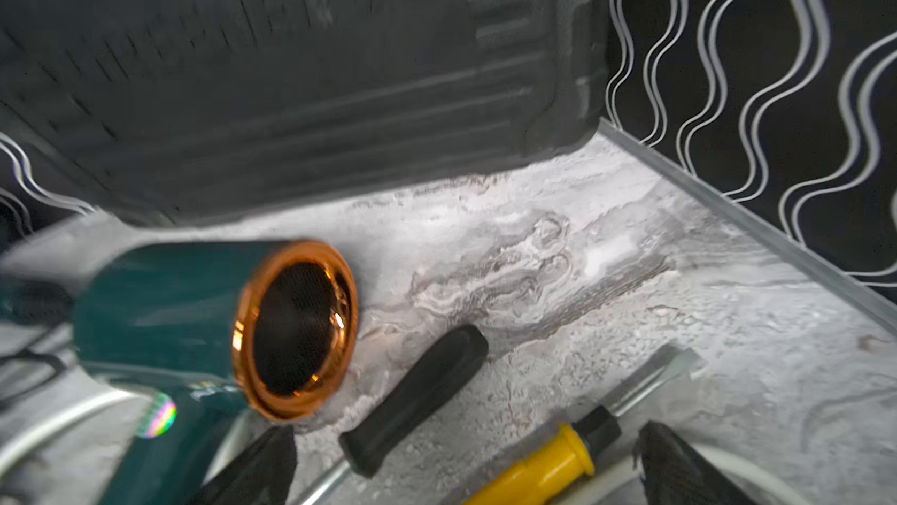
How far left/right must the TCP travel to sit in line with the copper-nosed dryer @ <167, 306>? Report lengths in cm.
left: 12.7 cm
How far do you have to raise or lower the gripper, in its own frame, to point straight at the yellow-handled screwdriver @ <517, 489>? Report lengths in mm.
down: 46 mm
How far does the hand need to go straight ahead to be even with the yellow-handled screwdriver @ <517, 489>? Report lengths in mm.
18 mm
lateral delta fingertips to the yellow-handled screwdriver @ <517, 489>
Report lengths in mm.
right: 12 mm
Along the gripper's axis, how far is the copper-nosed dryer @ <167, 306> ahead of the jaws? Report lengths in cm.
5.6 cm
